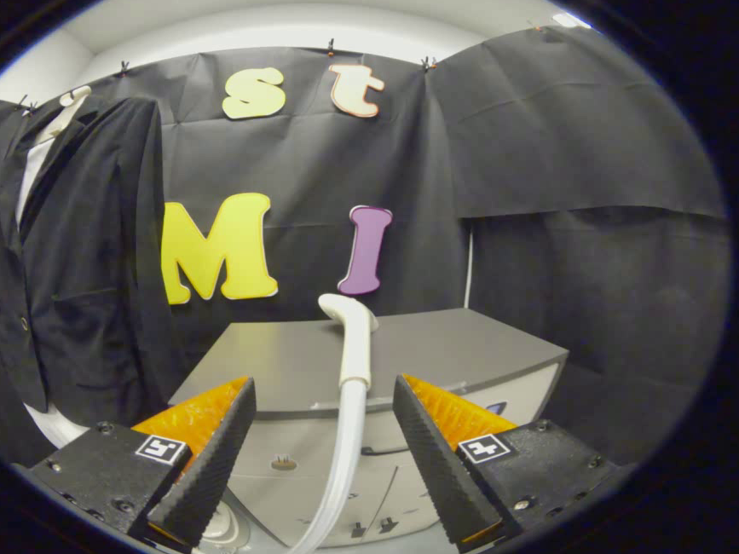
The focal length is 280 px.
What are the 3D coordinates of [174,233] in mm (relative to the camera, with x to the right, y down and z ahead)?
(-486, -129, 557)

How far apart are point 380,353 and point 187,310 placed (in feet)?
1.803

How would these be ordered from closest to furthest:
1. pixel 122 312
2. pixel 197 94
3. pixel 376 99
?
pixel 122 312
pixel 197 94
pixel 376 99

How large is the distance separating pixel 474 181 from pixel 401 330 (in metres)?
0.567

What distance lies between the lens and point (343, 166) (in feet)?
2.475

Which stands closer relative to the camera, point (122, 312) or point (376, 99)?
point (122, 312)

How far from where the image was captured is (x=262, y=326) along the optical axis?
0.505 meters

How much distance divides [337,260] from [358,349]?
0.527 m

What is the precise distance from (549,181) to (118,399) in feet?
3.114

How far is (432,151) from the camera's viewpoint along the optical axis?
2.692 ft

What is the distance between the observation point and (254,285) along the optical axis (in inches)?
27.01

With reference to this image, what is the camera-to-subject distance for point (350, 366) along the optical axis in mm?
274

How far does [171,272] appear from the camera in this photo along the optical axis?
573mm

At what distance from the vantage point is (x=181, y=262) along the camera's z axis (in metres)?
0.580

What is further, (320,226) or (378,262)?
(378,262)

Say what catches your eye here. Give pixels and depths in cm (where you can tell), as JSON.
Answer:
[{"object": "dark suit jacket", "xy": [74, 252]}, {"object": "steamer wand", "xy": [354, 337], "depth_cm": 33.7}]

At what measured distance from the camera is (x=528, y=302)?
667mm

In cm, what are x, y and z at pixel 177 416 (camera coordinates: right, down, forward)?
(-7.7, 6.8, 7.9)
